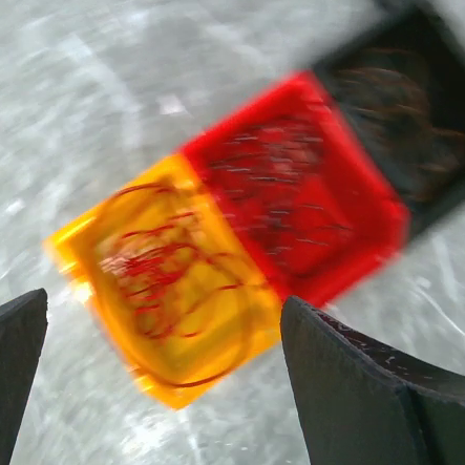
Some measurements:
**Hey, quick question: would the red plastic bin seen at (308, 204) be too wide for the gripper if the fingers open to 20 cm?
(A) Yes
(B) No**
(B)

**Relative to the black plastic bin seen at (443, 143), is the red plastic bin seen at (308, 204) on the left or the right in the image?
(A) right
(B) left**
(B)

